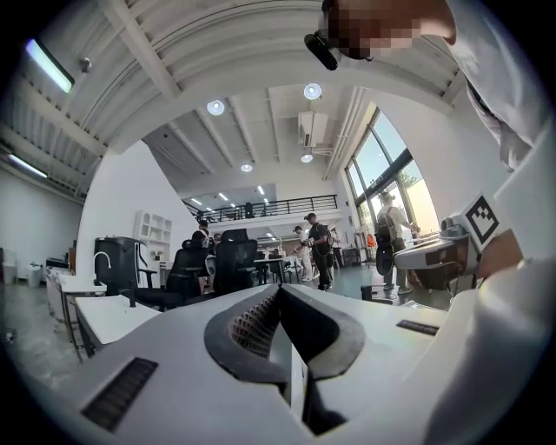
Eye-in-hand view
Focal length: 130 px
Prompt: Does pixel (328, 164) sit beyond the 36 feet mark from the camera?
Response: nope

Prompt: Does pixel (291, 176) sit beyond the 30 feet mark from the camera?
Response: nope

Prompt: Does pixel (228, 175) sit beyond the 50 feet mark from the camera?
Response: nope

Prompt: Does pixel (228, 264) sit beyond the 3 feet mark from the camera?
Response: yep

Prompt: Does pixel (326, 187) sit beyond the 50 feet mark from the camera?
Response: nope

